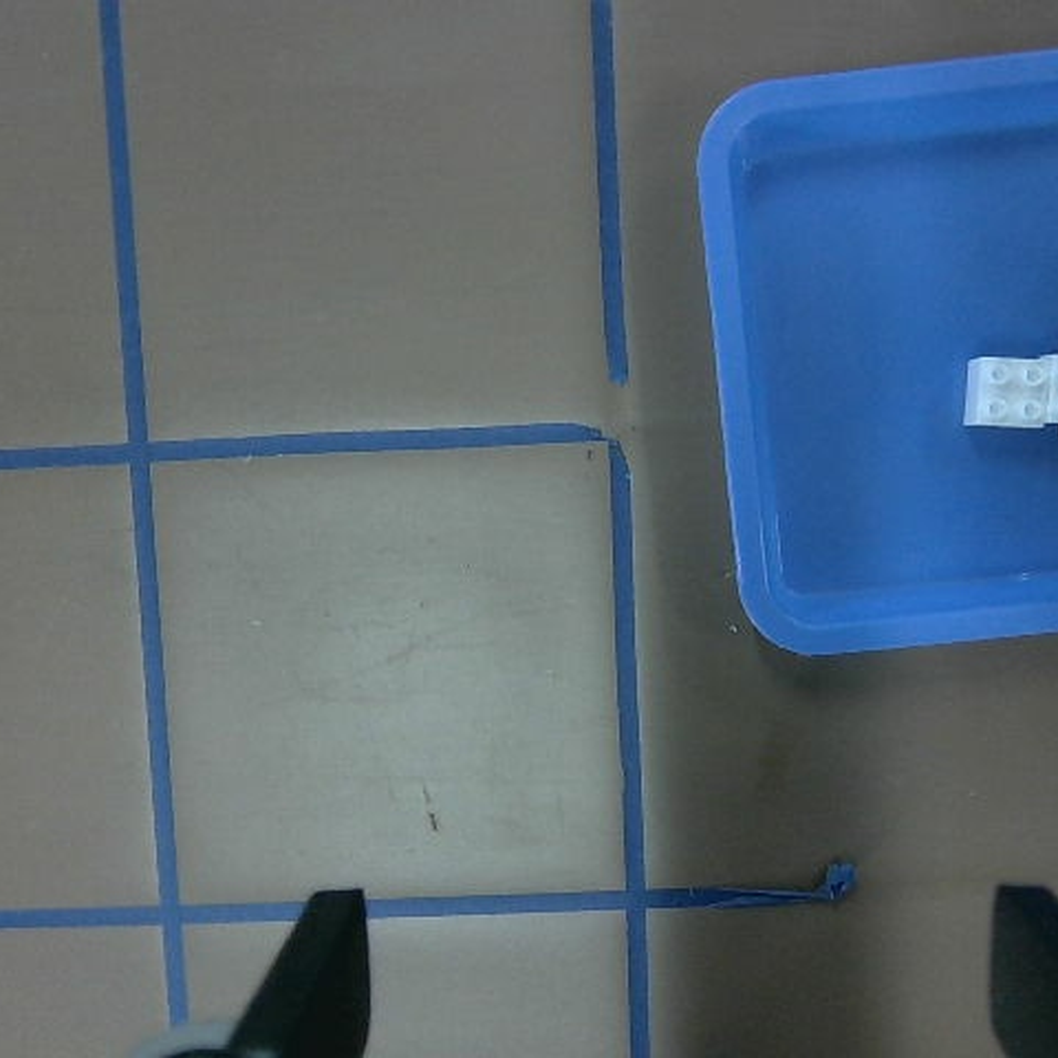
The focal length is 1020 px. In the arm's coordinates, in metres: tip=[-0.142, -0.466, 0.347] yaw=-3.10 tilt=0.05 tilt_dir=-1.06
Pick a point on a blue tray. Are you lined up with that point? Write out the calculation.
Blue tray: pixel (911, 221)
Spot straight below the gripper: (645, 601)
Offset right in the image ≈ 0.131 m
Offset up in the image ≈ 0.187 m
Image right, in the arm's axes = (cos(yaw), sin(yaw)) = (cos(-3.10), sin(-3.10)) = (-0.999, -0.042)
Image up, in the arm's axes = (-sin(yaw), cos(yaw)) = (0.042, -0.999)
Move = offset right · image right + offset up · image up = 0.131 · (-0.999, -0.042) + 0.187 · (0.042, -0.999) = (-0.123, -0.192) m
New position = tip + move = (-0.142, -0.466) + (-0.123, -0.192) = (-0.265, -0.658) m
Length of the move = √((-0.123)² + (-0.192)²) = 0.228 m
Lined up (within 0.02 m)? 0.228 ≥ 0.02, so no
